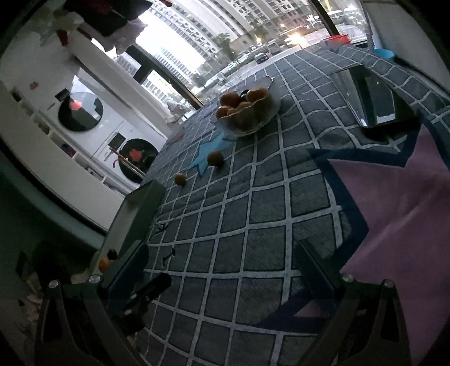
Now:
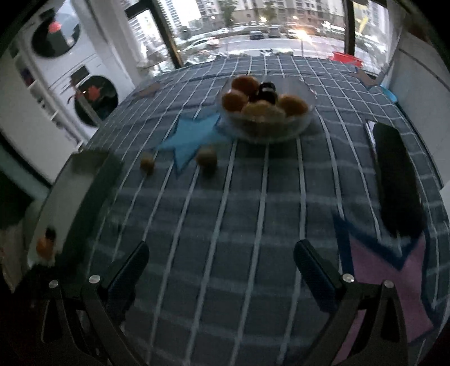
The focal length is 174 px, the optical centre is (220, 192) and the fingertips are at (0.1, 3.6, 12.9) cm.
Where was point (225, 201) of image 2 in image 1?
[230, 179]
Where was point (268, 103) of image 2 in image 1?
[244, 102]
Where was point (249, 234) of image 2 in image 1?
[246, 191]
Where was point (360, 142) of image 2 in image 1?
[331, 93]
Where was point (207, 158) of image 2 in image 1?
[214, 157]
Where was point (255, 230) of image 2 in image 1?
[249, 187]
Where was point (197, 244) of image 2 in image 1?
[213, 211]
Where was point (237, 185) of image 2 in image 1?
[237, 166]
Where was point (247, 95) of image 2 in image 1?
[232, 105]
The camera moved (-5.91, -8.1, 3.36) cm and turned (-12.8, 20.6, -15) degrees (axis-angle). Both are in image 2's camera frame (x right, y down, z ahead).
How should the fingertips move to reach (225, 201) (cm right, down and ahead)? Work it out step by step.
Match in image 1: (230, 179)
Lens distortion: small
With the camera's turn undone = (230, 179) rotated by (12.8, -20.6, 15) degrees = (174, 132)
Shift in y = 132 - 201 = -69 px
Pixels from centre = 132 - 192 = -60 px
Depth = (focal length * move down - pixels from centre * move ahead) / shift = (174 * (-8.1) - (-60) * 3.36) / (-69) = (-1409.4 - (-201.6)) / (-69) = -1207.8 / (-69) = 17.5 cm
Right of the camera = (x - centre x) * depth / focal length = (225 - 220) * 17.5 / 174 = 0.5 cm
Down from the camera = (y - centre y) * depth / focal length = (201 - 192) * 17.5 / 174 = 0.9 cm
Offset = (right, down, depth) - fingertips = (0.5, 0.9, 17.5) - (0.1, 3.6, 12.9) = (0.4, -2.7, 4.6) cm
Between the fingers? no
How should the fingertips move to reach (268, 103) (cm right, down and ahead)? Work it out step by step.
Match in image 1: (244, 102)
Lens distortion: large, but it has little effect on this depth
With the camera's turn undone = (244, 102) rotated by (12.8, -20.6, 15) degrees = (212, 49)
Shift in x = 212 - 268 = -56 px
Pixels from centre = 212 - 220 = -8 px
Depth = (focal length * move right - pixels from centre * move ahead) / shift = (174 * (-5.91) - (-8) * 3.36) / (-56) = (-1028.34 - (-26.88)) / (-56) = -1001.46 / (-56) = 17.9 cm
Right of the camera ~ 5.7 cm
Down from the camera ~ -10.5 cm
Offset = (right, down, depth) - fingertips = (5.7, -10.5, 17.9) - (0.1, 3.6, 12.9) = (5.6, -14.1, 5.0) cm
Between the fingers? no
